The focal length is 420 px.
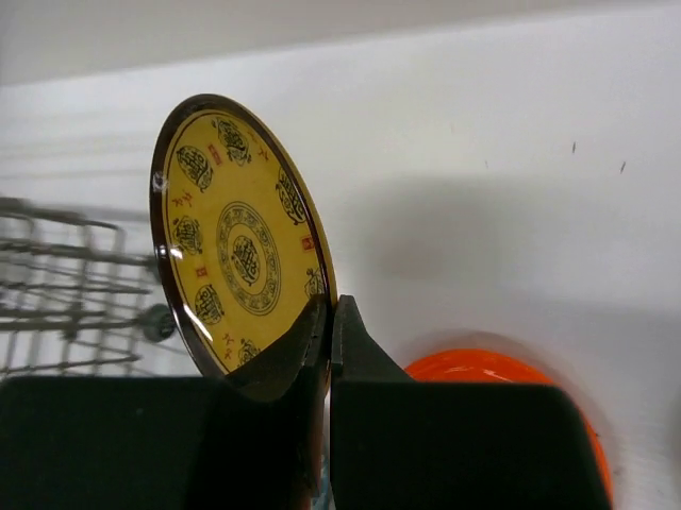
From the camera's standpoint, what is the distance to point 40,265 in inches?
19.99

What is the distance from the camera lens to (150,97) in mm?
464

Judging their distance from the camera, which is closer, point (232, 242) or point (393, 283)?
point (232, 242)

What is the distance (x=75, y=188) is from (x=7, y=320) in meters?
0.189

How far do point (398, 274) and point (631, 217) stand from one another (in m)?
0.157

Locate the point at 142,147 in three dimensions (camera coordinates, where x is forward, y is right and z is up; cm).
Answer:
(45.9, -23.0, 11.6)

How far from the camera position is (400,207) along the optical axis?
32.5 cm

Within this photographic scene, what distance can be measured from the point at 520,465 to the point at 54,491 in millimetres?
32

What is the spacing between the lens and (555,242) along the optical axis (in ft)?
0.904

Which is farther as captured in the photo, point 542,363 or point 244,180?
point 542,363

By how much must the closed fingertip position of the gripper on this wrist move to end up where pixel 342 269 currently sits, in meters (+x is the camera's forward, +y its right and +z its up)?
(0.190, -0.001, 0.005)

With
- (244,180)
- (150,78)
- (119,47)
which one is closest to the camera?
(244,180)

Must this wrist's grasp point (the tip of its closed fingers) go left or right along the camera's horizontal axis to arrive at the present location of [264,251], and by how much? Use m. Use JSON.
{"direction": "left", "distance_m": 0.029}

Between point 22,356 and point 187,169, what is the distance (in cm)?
48.8

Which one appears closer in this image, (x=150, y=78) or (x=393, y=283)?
(x=393, y=283)

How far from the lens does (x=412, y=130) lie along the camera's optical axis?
1.077 feet

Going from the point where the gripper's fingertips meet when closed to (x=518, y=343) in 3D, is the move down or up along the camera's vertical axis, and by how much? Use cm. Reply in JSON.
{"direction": "down", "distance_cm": 4.2}

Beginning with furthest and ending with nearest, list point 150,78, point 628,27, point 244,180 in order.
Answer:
1. point 150,78
2. point 628,27
3. point 244,180

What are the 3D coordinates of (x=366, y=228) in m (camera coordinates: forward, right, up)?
(0.334, 0.013, 0.018)

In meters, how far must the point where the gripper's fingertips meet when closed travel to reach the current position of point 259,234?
0.046

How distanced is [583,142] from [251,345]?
0.247 m

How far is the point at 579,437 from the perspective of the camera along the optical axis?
31mm

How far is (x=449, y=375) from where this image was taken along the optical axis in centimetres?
28.0

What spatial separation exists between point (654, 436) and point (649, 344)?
52 millimetres

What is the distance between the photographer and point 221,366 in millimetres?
180

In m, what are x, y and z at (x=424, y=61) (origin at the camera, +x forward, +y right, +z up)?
(0.331, 0.059, 0.153)

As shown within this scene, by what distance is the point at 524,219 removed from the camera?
0.286 metres
